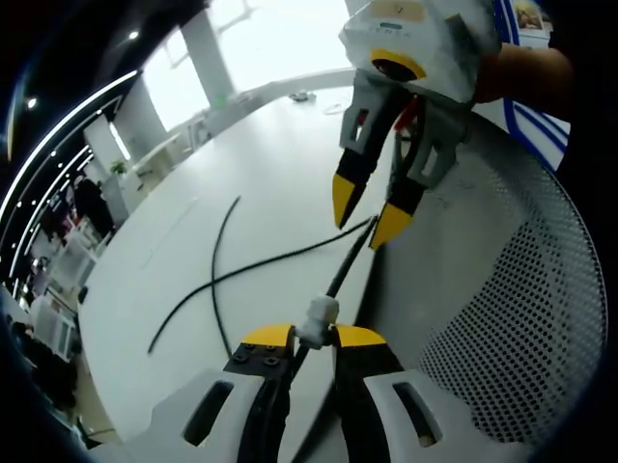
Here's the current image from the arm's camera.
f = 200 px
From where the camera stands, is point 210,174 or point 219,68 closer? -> Point 210,174 is the nearer one.
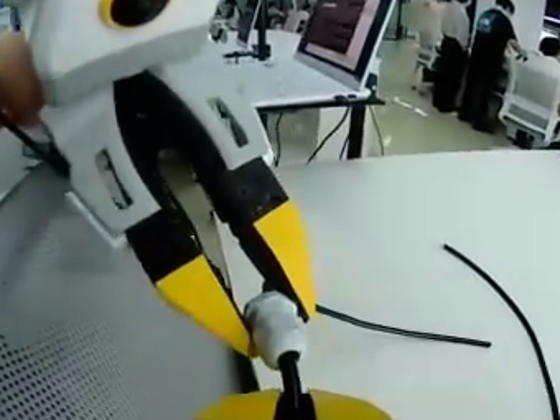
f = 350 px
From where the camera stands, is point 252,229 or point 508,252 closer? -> Point 252,229 is the nearer one.
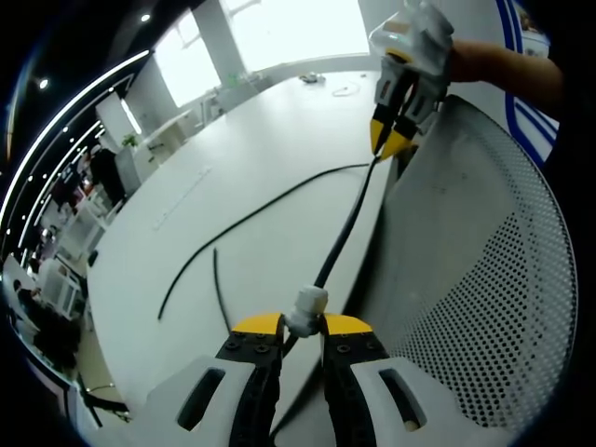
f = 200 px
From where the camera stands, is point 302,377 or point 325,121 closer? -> Point 302,377 is the nearer one.
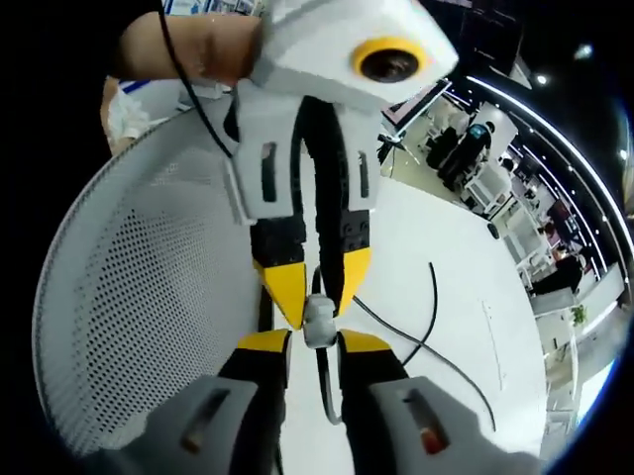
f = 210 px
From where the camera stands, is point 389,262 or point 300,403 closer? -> Point 300,403 is the nearer one.
